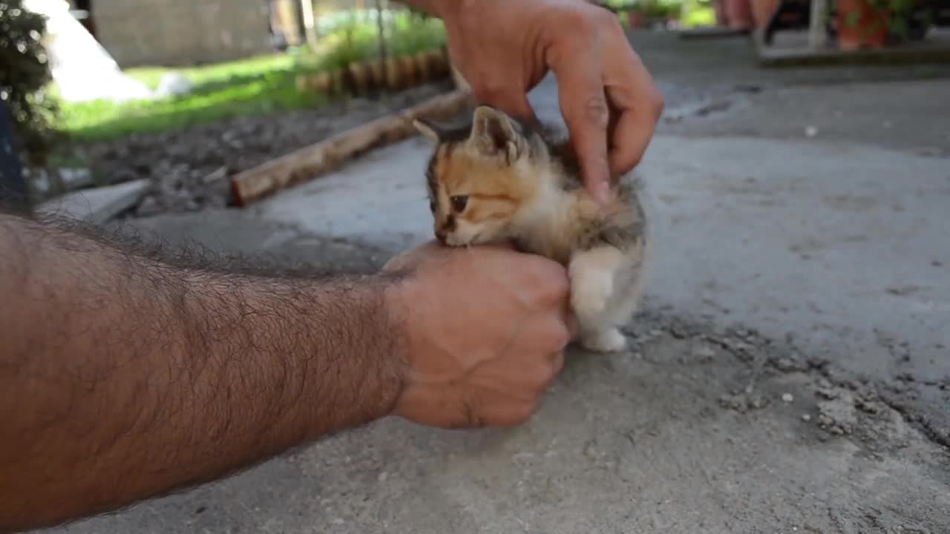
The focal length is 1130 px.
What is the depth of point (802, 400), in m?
0.567
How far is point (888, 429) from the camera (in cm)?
54.4
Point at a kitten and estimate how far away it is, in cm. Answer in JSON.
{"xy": [540, 213], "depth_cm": 60.0}
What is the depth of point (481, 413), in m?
0.534
